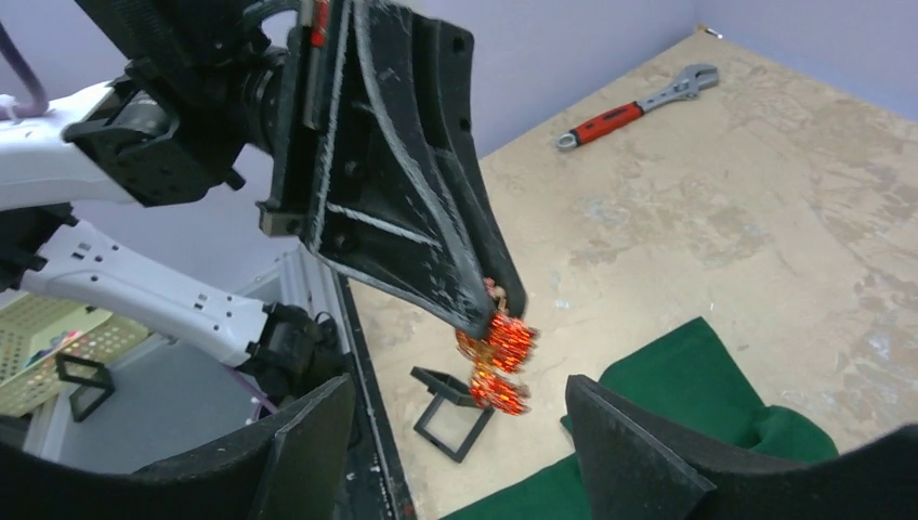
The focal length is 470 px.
Query: Hit the green cloth at (693,390) from its left side, as seen in the image: would it move toward the picture's middle?
Result: no
Query: Say someone nudges the green cloth at (693,390) straight toward the middle of the picture. Would it slide right or left?
Result: left
